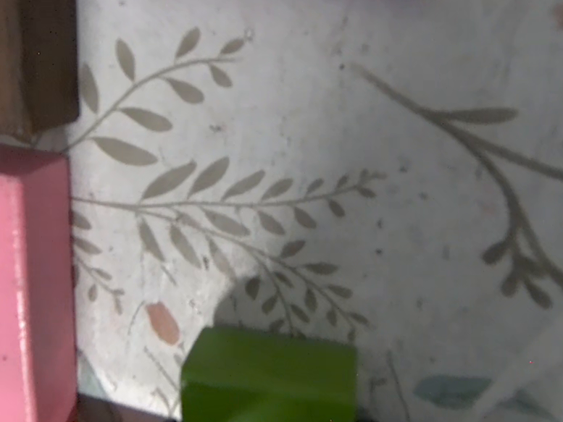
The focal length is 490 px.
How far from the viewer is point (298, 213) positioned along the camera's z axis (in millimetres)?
89

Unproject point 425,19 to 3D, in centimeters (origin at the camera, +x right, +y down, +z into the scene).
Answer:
(2.2, -2.8, 7.4)

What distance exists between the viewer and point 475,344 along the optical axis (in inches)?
3.49

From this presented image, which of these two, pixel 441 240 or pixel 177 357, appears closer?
pixel 441 240

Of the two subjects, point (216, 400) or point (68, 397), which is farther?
point (68, 397)

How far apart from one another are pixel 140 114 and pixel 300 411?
0.057 meters

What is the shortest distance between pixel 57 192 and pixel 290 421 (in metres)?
0.059

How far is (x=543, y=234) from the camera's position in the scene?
0.080m

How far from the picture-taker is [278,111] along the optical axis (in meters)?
0.084

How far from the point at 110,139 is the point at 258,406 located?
5.3 centimetres

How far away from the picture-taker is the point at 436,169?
0.080 meters

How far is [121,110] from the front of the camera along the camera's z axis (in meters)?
0.091

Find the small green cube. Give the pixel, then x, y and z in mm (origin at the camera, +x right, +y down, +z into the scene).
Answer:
[269, 382], at (-2, 27, 85)

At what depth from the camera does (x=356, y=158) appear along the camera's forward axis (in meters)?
0.083

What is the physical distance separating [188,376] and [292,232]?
0.098 feet

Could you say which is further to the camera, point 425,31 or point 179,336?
point 179,336

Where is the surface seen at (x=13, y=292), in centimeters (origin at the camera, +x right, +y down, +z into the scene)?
(-5.1, 1.4, 9.3)

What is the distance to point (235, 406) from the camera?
0.086 m
